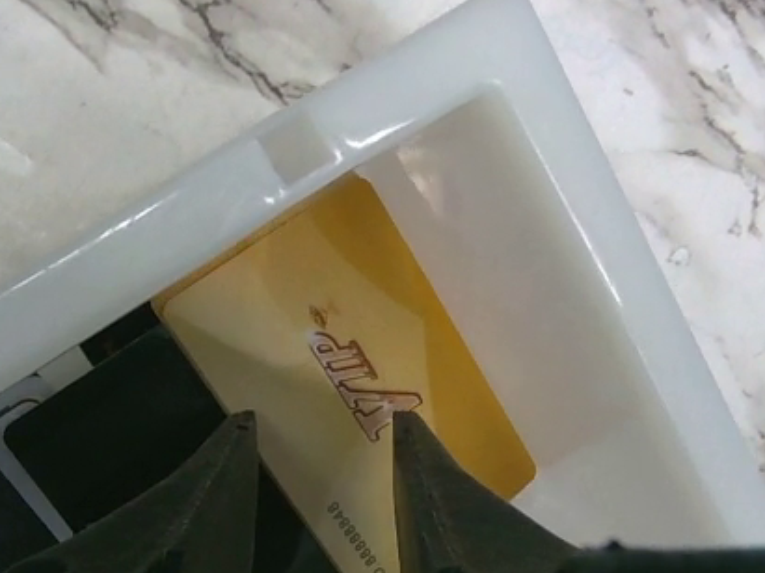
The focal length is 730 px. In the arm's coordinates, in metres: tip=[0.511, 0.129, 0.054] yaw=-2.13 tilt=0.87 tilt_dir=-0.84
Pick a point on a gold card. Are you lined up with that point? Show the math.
Gold card: at (315, 326)
Spot straight below the gripper: (314, 421)
Offset right in the picture ~ 0.001 m
Offset up in the picture ~ 0.021 m
Picture right, in the arm's axes = (cos(yaw), sin(yaw)) = (cos(-2.13), sin(-2.13)) = (-0.531, -0.848)
Picture up, in the arm's axes = (-sin(yaw), cos(yaw)) = (0.848, -0.531)
Move = offset right * picture right + offset up * picture up = 0.001 * (-0.531, -0.848) + 0.021 * (0.848, -0.531) = (0.017, -0.012) m
New position = tip + move = (0.511, 0.129) + (0.017, -0.012) = (0.528, 0.117) m
Distance to move = sqrt(0.017**2 + (-0.012)**2) = 0.021 m
Lined up (within 0.02 m)? 0.021 >= 0.02, so no
